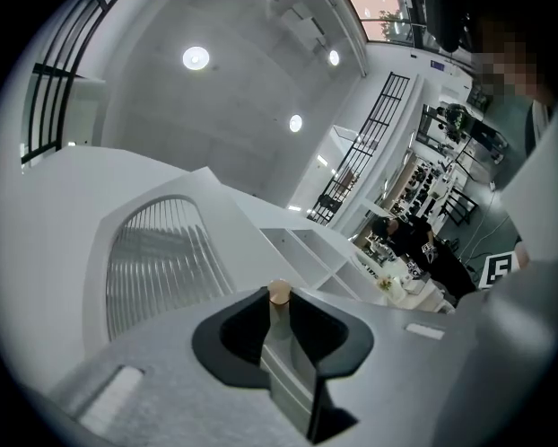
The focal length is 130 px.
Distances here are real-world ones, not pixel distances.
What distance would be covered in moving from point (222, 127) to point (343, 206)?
4481mm

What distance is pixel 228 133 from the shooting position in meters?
3.529

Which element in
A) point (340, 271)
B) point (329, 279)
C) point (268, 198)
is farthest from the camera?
point (268, 198)

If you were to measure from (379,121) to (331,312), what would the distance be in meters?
5.615

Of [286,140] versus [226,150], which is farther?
[286,140]

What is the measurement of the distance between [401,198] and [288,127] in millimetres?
5695

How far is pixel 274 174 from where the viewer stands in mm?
5484

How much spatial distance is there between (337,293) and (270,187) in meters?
5.631

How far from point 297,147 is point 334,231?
4097mm

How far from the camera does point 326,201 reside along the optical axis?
4893 millimetres

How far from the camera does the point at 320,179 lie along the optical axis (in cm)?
618.3

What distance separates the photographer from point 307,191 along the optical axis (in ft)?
20.470

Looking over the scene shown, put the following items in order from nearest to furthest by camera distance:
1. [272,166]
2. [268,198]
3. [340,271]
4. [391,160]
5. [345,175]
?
[340,271], [391,160], [345,175], [272,166], [268,198]

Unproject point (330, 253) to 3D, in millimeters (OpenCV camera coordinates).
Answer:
(326, 190, 818)

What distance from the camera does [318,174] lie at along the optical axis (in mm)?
5890

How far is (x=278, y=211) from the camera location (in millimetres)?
1793

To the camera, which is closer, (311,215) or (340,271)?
(340,271)

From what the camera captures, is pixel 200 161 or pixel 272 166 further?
pixel 272 166

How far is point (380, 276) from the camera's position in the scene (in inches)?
49.26

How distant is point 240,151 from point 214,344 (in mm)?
4936

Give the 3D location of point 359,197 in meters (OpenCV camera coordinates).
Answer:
(2.534, -0.810, 3.894)

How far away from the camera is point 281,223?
147.0 centimetres

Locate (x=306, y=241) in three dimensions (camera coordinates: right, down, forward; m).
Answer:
(0.190, 0.122, 0.928)
